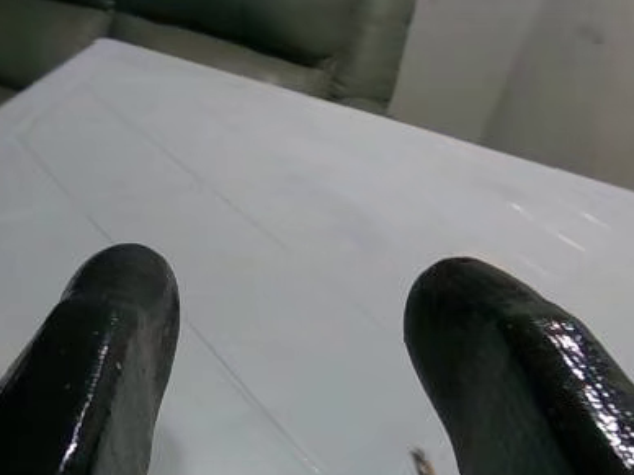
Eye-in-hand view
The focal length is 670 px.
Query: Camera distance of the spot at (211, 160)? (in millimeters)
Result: 536 mm
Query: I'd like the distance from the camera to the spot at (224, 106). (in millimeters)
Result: 704 mm
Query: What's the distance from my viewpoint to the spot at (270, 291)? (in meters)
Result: 0.374 m
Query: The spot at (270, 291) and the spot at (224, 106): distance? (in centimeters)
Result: 37.8 cm
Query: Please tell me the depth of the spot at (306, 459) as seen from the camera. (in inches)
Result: 10.4 in
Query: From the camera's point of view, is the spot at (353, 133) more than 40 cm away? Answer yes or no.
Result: Yes
